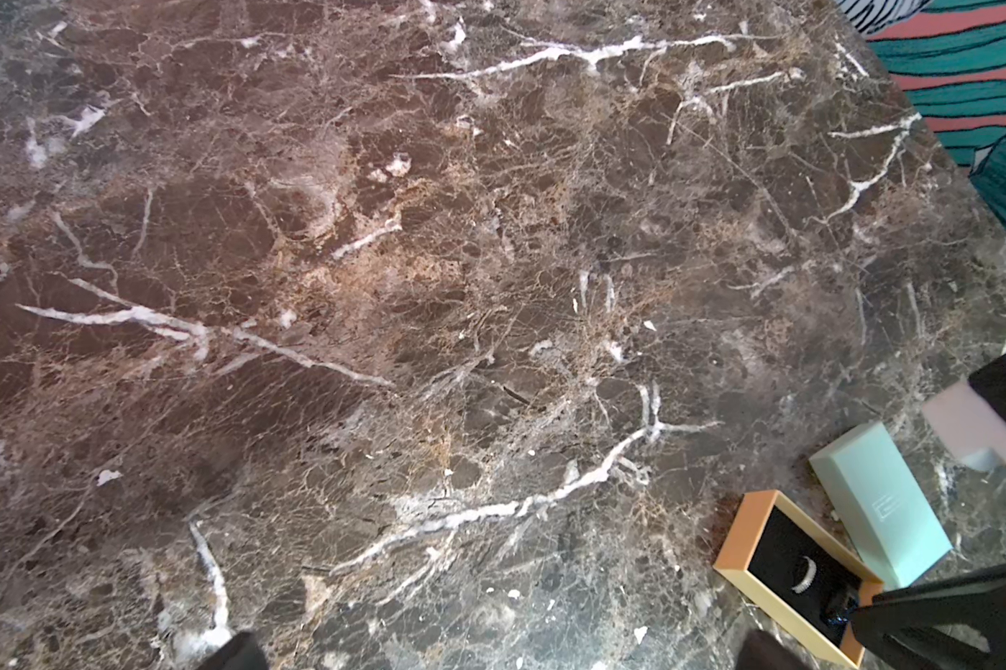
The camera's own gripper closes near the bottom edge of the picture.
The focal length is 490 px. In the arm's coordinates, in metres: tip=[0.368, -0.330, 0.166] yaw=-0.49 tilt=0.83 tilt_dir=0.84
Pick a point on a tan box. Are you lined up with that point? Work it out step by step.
Tan box: pixel (760, 501)
Spot straight below the gripper: (418, 600)
Gap right in the picture: about 0.185 m
Gap up in the picture: about 0.046 m
Picture right, in the arm's axes = (cos(yaw), sin(yaw)) = (cos(-0.49), sin(-0.49)) = (0.882, -0.471)
Picture up, in the arm's axes = (-sin(yaw), cos(yaw)) = (0.471, 0.882)
Move = gap right * picture right + gap up * picture up = 0.185 * (0.882, -0.471) + 0.046 * (0.471, 0.882) = (0.185, -0.047) m
Target = tip + move = (0.368, -0.330) + (0.185, -0.047) = (0.553, -0.377) m
Distance to move = sqrt(0.185^2 + (-0.047)^2) = 0.191 m
Lined up (within 0.02 m)? 0.191 >= 0.02, so no
